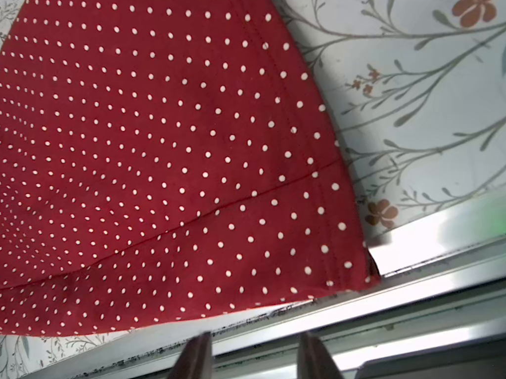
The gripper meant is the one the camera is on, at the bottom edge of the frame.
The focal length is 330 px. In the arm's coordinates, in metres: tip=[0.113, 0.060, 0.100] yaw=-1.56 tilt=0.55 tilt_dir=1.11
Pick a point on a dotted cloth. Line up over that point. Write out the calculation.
Dotted cloth: pixel (142, 192)
Where the gripper would land: (343, 240)
Offset right in the image ≈ -0.142 m
Offset up in the image ≈ 0.002 m
Image right, in the arm's axes = (cos(yaw), sin(yaw)) = (cos(-1.56), sin(-1.56)) = (0.011, -1.000)
Image up, in the arm's axes = (-sin(yaw), cos(yaw)) = (1.000, 0.011)
Move = offset right × image right + offset up × image up = -0.142 × (0.011, -1.000) + 0.002 × (1.000, 0.011) = (0.000, 0.142) m
Target = tip + move = (0.113, 0.060) + (0.000, 0.142) = (0.113, 0.202) m
Distance to move = √(0.000² + 0.142²) = 0.142 m
Lined up already (within 0.02 m)? 0.142 ≥ 0.02, so no
